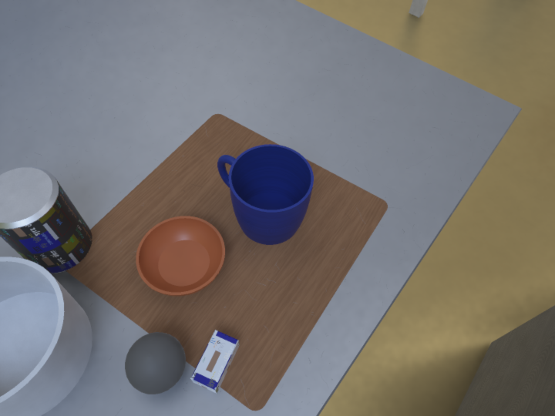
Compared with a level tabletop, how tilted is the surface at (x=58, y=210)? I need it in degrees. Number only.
90

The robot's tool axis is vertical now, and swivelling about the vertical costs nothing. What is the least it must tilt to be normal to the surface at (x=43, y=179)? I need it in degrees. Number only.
0

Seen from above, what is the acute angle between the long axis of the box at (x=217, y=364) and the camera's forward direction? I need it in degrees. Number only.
20

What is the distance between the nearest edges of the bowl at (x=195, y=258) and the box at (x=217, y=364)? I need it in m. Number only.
0.046

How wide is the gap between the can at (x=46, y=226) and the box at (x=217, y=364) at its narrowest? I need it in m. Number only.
0.183

